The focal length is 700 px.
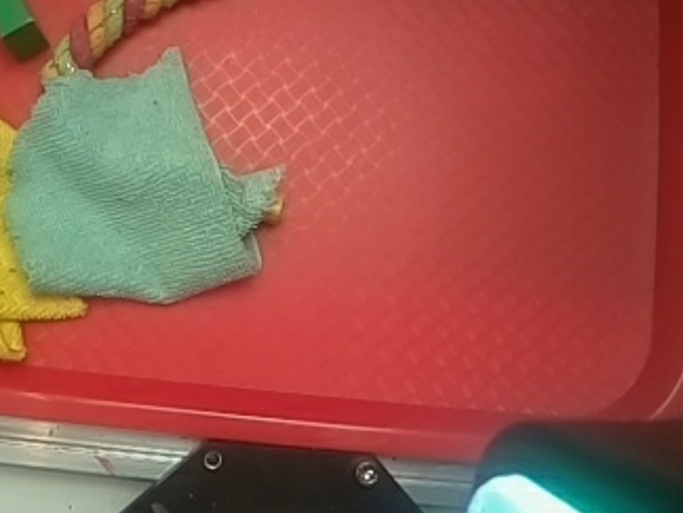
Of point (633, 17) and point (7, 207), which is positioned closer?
point (7, 207)

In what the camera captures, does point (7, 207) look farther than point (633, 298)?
No

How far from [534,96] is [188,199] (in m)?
0.159

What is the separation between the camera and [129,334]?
0.912 feet

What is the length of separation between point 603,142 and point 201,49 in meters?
0.180

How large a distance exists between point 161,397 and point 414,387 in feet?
0.344

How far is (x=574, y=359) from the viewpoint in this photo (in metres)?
0.318

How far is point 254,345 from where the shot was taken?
11.39 inches

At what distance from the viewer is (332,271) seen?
29.8 cm

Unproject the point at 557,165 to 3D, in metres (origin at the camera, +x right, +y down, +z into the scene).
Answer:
(0.093, -0.039, 0.321)

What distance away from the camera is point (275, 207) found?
0.274 m

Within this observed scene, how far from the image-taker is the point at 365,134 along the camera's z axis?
0.998 feet

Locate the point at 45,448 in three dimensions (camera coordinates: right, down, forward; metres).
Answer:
(-0.120, 0.080, 0.272)

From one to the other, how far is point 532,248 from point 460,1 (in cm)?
11.2

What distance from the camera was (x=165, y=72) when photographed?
27.8 cm

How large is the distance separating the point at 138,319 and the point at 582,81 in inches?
8.65

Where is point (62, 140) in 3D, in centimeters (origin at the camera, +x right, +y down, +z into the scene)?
(-10.9, -4.6, 26.0)

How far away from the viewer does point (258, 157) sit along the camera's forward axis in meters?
0.294

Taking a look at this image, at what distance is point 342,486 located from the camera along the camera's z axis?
0.273m

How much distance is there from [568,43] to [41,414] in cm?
27.6
